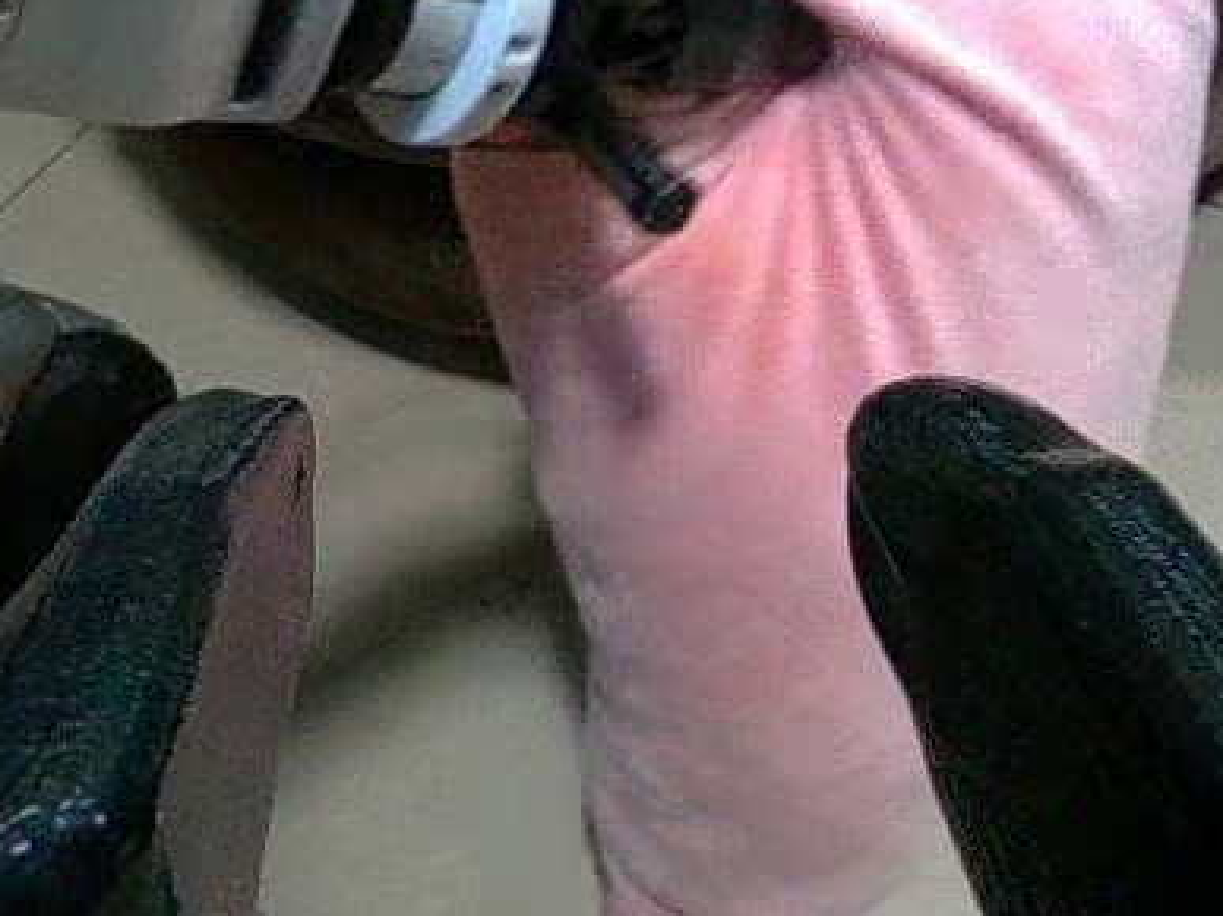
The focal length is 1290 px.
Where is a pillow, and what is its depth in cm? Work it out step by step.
Position in the image: (895, 289)
Edges: (529, 421), (1176, 292)
Size in the image = √((1176 − 529)² + (421 − 292)²) = 660 px
Real size ≈ 18.8 cm
Distance = focal length × real size ÷ size in the image = 1290 × 18.8 ÷ 660 = 36.7 cm
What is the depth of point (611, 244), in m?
0.335
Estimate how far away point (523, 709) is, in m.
0.596
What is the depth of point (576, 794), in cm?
57.2
